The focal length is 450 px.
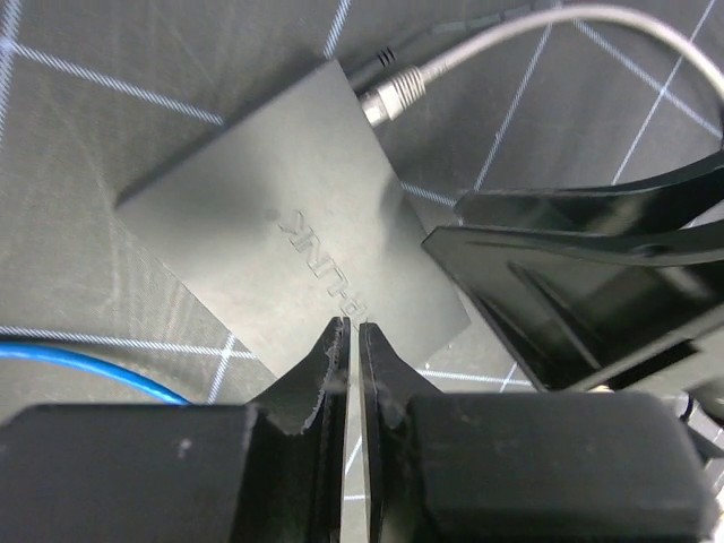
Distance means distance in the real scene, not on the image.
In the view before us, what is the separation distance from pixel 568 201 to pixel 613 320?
6.4 centimetres

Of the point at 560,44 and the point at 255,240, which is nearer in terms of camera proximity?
the point at 255,240

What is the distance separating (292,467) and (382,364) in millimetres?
53

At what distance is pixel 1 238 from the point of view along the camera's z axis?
0.17 meters

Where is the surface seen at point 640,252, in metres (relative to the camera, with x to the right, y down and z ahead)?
(0.087, -0.007, 0.139)

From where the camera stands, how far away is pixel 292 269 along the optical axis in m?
0.19

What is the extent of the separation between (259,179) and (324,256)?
0.147 ft

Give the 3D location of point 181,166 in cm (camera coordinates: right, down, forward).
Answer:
(-6.5, -3.9, 15.9)

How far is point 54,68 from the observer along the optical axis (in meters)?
0.15

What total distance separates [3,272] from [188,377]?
3.57 inches

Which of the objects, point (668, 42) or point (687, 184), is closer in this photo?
point (687, 184)

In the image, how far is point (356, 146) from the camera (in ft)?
0.60

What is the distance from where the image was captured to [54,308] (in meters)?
0.18

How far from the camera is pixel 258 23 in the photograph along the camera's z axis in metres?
0.17

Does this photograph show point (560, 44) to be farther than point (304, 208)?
Yes

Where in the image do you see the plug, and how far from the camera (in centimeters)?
(390, 91), 18.8 centimeters

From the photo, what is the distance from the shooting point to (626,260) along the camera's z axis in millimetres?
141

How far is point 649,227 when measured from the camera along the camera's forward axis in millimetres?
187
